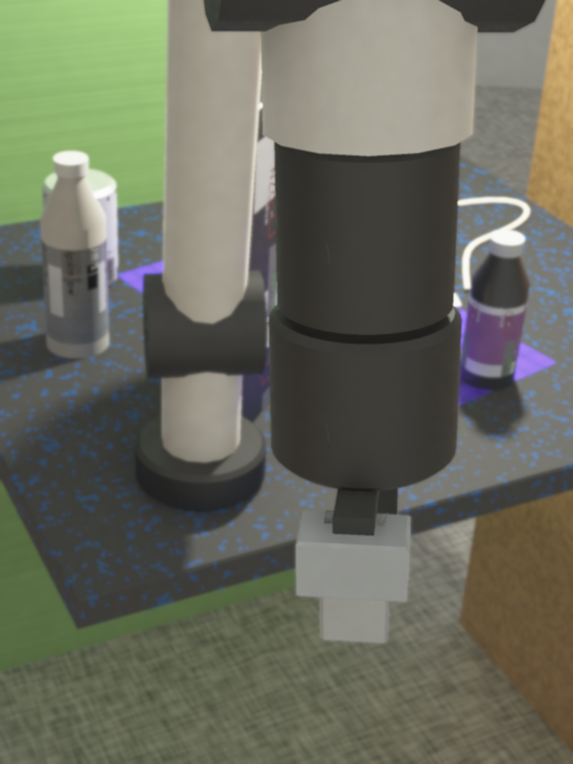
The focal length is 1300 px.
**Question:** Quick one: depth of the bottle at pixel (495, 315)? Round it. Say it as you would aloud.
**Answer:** one hundred eighteen centimetres

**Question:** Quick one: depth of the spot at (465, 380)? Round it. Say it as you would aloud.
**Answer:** one hundred twenty-three centimetres

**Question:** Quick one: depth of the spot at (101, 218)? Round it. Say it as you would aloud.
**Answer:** one hundred eighteen centimetres

